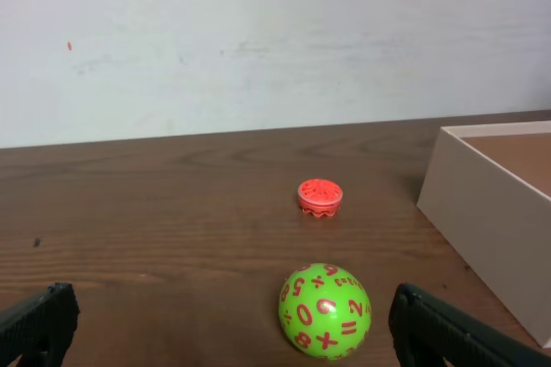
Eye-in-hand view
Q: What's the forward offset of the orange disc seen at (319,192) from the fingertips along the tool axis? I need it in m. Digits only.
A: 0.277
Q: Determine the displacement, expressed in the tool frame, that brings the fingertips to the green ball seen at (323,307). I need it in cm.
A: right by 6.2, down by 9.4, forward by 8.6
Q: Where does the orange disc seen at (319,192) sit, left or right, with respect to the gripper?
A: right
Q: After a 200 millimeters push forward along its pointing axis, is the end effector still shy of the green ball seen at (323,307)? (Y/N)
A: N
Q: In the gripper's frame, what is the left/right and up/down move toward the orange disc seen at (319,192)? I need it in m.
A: right by 0.108, down by 0.108
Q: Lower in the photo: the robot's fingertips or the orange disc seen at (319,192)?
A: the robot's fingertips
